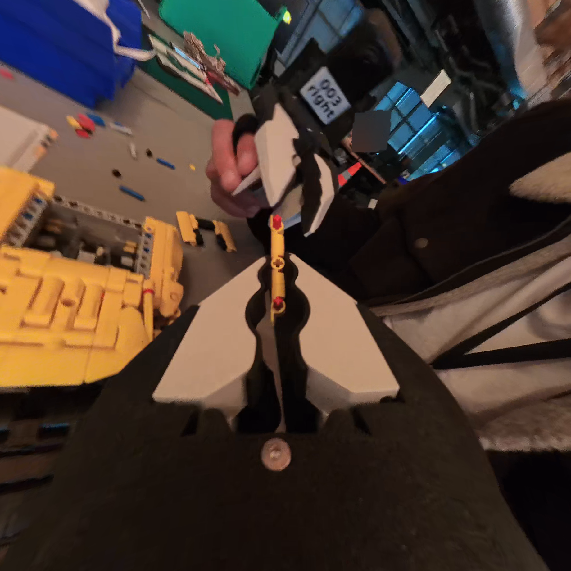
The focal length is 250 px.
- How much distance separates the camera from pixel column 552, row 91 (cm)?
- 348.1 cm
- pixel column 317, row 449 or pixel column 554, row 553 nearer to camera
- pixel column 317, row 449
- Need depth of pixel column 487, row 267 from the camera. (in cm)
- 25.7 cm
